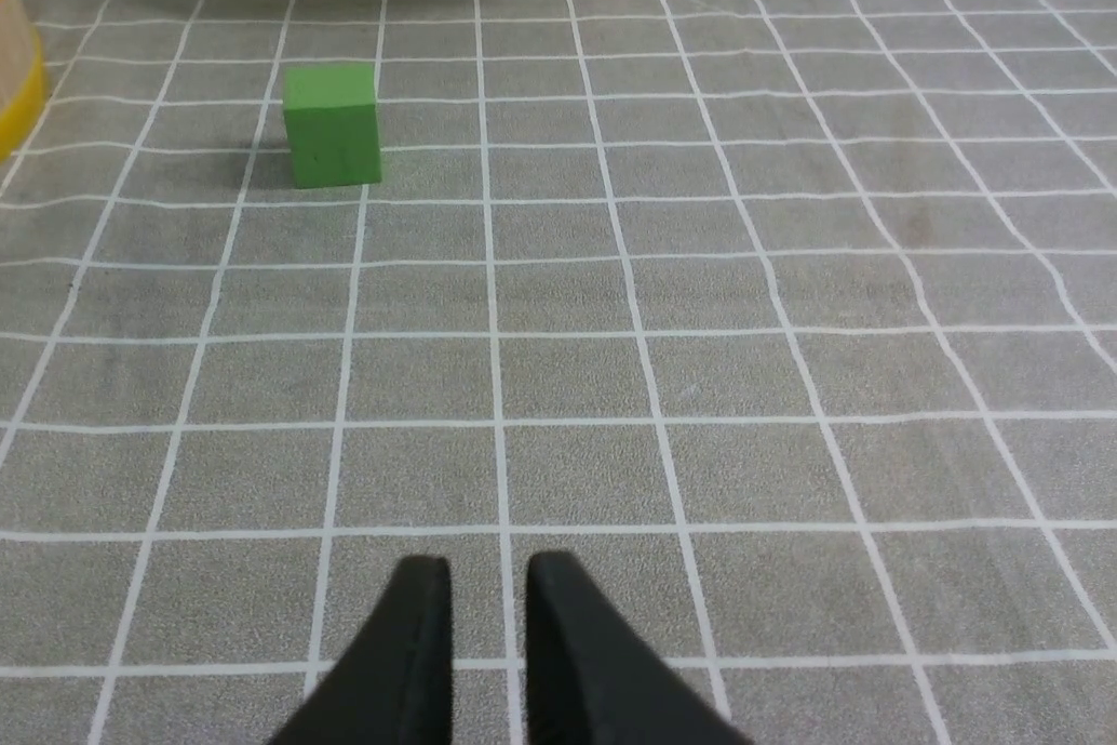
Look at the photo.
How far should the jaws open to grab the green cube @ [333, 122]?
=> Around 0.035 m
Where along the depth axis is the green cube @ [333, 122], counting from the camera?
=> Around 0.380 m
